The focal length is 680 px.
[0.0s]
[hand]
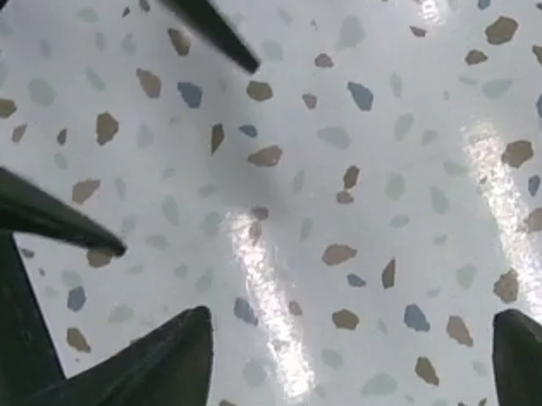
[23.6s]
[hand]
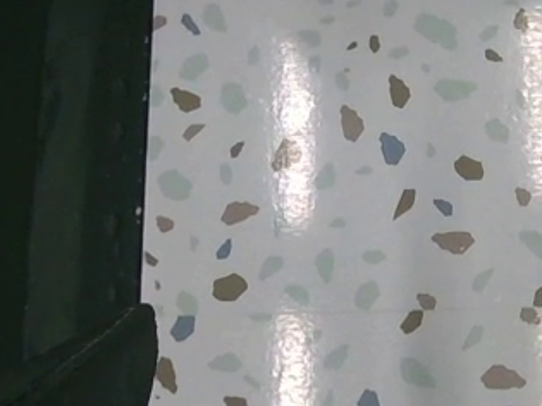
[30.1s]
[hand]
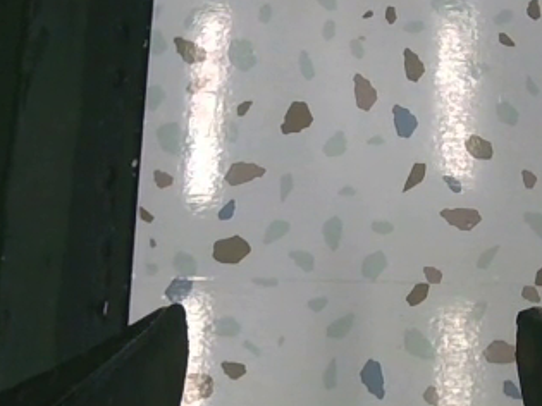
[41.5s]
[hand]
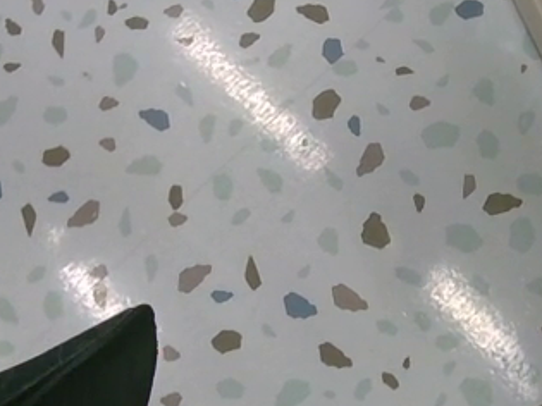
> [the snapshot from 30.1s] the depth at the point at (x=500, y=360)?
32.6 centimeters.
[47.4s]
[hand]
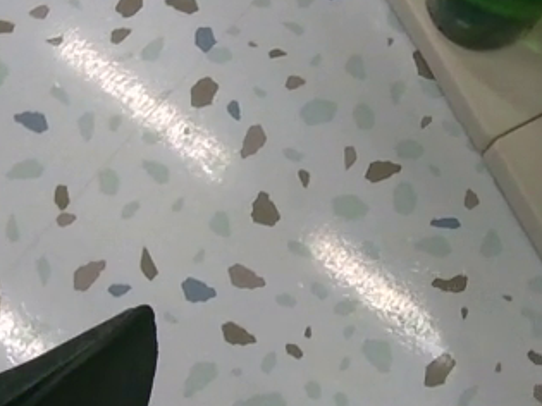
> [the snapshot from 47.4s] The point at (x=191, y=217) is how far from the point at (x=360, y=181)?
9.5 centimeters.
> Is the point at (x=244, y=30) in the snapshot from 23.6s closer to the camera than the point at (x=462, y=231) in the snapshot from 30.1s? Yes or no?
No.
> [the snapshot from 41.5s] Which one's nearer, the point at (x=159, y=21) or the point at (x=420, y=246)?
The point at (x=420, y=246).
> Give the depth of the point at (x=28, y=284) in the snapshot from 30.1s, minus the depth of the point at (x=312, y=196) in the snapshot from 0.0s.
-5.7 centimeters.
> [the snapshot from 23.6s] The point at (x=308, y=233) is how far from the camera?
35.9 centimeters.
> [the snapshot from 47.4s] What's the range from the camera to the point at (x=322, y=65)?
39.6 centimeters.
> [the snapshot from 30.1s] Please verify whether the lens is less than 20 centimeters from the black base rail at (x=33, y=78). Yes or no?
No.
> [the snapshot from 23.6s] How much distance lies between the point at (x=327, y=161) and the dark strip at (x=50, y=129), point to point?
16.1 centimeters.
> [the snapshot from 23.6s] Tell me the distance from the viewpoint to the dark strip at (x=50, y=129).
40.5 centimeters.
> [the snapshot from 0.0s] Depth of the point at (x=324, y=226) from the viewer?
40.4 centimeters.
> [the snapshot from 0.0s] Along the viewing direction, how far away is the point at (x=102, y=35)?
43.3 centimeters.
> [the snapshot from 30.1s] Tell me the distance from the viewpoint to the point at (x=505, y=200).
34.4 centimeters.
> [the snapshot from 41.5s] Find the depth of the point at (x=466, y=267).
34.7 centimeters.
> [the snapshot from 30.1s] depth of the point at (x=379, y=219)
34.8 centimeters.
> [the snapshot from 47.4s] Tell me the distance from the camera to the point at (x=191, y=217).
38.1 centimeters.
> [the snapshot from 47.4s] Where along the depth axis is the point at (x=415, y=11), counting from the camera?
37.1 centimeters.
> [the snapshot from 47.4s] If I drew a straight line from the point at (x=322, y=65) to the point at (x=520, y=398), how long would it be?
21.6 centimeters.
